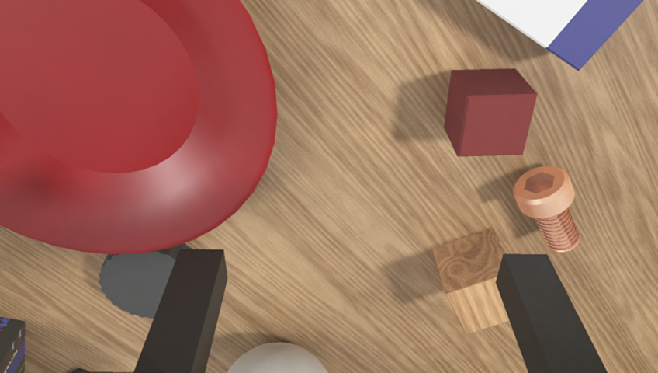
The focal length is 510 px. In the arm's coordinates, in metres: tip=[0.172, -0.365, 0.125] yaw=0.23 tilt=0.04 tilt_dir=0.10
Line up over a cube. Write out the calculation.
Cube: pixel (472, 279)
Spot straight below the gripper: (344, 119)
Offset right in the picture ~ 0.062 m
Offset up in the picture ~ -0.070 m
Picture right, in the arm's axes = (cos(yaw), sin(yaw)) = (cos(0.23), sin(0.23)) = (0.974, 0.228)
Picture up, in the arm's axes = (-sin(yaw), cos(yaw)) = (-0.228, 0.974)
Move = offset right * picture right + offset up * picture up = 0.062 * (0.974, 0.228) + (-0.070) * (-0.228, 0.974) = (0.076, -0.054) m
Goal = tip + move = (0.172, -0.365) + (0.076, -0.054) = (0.248, -0.419) m
Distance to move = sqrt(0.076**2 + (-0.054)**2) = 0.093 m
Already lined up (within 0.02 m)? 0.093 >= 0.02, so no
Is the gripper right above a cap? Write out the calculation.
Cap: pixel (137, 279)
Spot straight below the gripper: (344, 119)
Offset right in the picture ~ -0.103 m
Offset up in the picture ~ -0.082 m
Picture right, in the arm's axes = (cos(yaw), sin(yaw)) = (cos(0.23), sin(0.23)) = (0.974, 0.228)
Picture up, in the arm's axes = (-sin(yaw), cos(yaw)) = (-0.228, 0.974)
Move = offset right * picture right + offset up * picture up = -0.103 * (0.974, 0.228) + (-0.082) * (-0.228, 0.974) = (-0.082, -0.103) m
Goal = tip + move = (0.172, -0.365) + (-0.082, -0.103) = (0.090, -0.468) m
Distance to move = sqrt((-0.082)**2 + (-0.103)**2) = 0.132 m
Lined up (within 0.02 m)? 0.132 >= 0.02, so no
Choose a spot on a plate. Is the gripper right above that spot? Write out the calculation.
Plate: pixel (130, 120)
Spot straight below the gripper: (344, 119)
Offset right in the picture ~ -0.092 m
Offset up in the picture ~ 0.003 m
Picture right, in the arm's axes = (cos(yaw), sin(yaw)) = (cos(0.23), sin(0.23)) = (0.974, 0.228)
Picture up, in the arm's axes = (-sin(yaw), cos(yaw)) = (-0.228, 0.974)
Move = offset right * picture right + offset up * picture up = -0.092 * (0.974, 0.228) + 0.003 * (-0.228, 0.974) = (-0.090, -0.018) m
Goal = tip + move = (0.172, -0.365) + (-0.090, -0.018) = (0.082, -0.383) m
Distance to move = sqrt((-0.090)**2 + (-0.018)**2) = 0.092 m
Lined up (within 0.02 m)? 0.092 >= 0.02, so no
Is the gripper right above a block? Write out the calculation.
Block: pixel (489, 112)
Spot straight below the gripper: (344, 119)
Offset right in the picture ~ 0.053 m
Offset up in the picture ~ 0.016 m
Picture right, in the arm's axes = (cos(yaw), sin(yaw)) = (cos(0.23), sin(0.23)) = (0.974, 0.228)
Picture up, in the arm's axes = (-sin(yaw), cos(yaw)) = (-0.228, 0.974)
Move = offset right * picture right + offset up * picture up = 0.053 * (0.974, 0.228) + 0.016 * (-0.228, 0.974) = (0.048, 0.028) m
Goal = tip + move = (0.172, -0.365) + (0.048, 0.028) = (0.220, -0.337) m
Distance to move = sqrt(0.048**2 + 0.028**2) = 0.056 m
Lined up (within 0.02 m)? 0.056 >= 0.02, so no
